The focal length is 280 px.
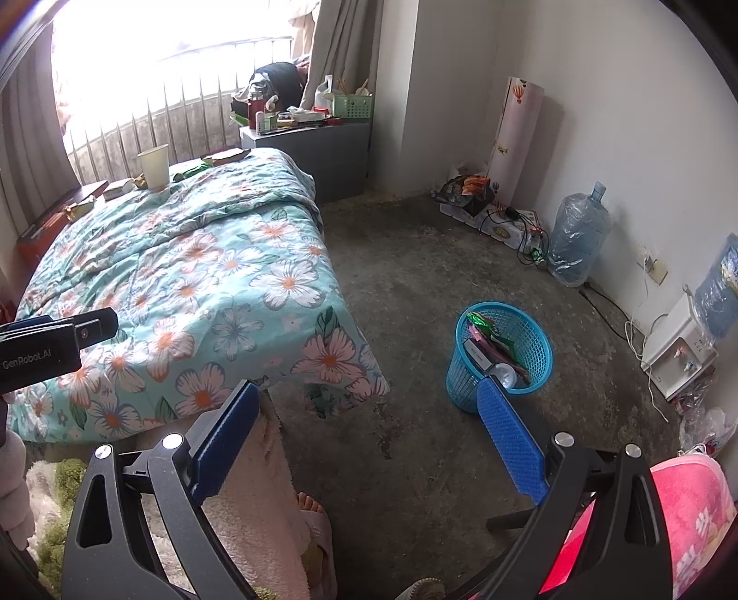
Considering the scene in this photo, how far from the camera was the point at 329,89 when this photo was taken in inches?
42.14

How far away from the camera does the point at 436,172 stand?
1457mm

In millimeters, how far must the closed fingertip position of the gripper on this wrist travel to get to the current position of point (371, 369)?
157

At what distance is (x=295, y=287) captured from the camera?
273 mm

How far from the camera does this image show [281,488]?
0.924 ft

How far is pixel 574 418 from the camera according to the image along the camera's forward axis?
0.658 m

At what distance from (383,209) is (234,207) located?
1096 mm

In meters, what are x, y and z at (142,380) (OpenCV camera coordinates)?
(-0.205, 0.069, 0.194)

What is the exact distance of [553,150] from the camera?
3.469 ft

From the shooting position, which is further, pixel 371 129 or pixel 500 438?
pixel 371 129

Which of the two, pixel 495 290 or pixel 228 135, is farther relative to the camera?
pixel 228 135

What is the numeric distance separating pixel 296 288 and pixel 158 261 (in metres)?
0.212

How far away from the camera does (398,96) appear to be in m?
1.087

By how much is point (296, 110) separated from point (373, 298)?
979mm

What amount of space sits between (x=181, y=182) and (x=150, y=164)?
93 millimetres

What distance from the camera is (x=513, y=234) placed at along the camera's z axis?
1189mm

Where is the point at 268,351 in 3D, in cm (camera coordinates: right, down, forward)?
(-8.5, 4.1, 23.4)

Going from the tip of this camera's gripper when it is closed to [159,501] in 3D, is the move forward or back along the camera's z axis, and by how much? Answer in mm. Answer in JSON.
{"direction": "back", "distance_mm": 89}

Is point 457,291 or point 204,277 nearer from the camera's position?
point 204,277

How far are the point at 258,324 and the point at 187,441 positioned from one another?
0.598ft

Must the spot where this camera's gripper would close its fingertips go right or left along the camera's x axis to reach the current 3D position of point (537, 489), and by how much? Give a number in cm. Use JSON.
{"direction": "right", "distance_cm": 4.4}

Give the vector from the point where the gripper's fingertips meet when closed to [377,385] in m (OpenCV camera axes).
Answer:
(0.011, 0.047, 0.158)

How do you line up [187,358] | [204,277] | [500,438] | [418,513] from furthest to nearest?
1. [418,513]
2. [204,277]
3. [187,358]
4. [500,438]

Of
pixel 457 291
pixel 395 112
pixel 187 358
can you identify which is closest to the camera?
pixel 187 358

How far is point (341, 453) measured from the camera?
0.606 m

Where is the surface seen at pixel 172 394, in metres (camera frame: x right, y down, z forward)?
(-0.176, 0.081, 0.205)

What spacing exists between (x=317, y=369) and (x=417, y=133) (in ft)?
4.459
